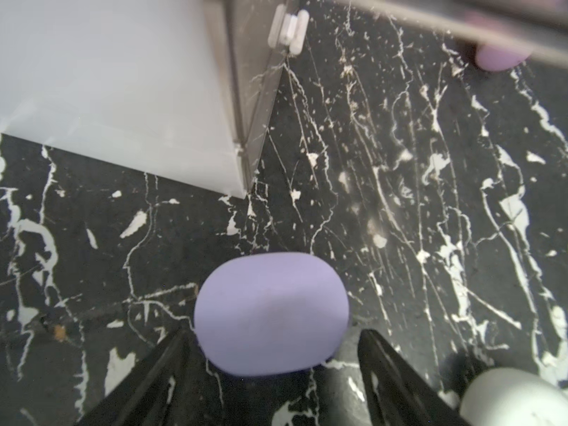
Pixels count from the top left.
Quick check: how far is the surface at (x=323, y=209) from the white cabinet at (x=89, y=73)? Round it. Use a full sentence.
The real-world distance between the surface at (x=323, y=209) and the white cabinet at (x=89, y=73) is approximately 10 cm.
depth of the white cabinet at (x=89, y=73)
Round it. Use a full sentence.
From where the picture was taken, the white cabinet at (x=89, y=73) is about 6 cm away.
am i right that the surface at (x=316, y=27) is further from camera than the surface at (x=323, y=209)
yes
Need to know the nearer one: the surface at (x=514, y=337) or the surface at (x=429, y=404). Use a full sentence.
Looking at the surface at (x=514, y=337) and the surface at (x=429, y=404), the camera sits closer to the surface at (x=429, y=404).
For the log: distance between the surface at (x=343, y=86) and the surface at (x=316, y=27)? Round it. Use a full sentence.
The actual distance between the surface at (x=343, y=86) and the surface at (x=316, y=27) is close to 4 cm.
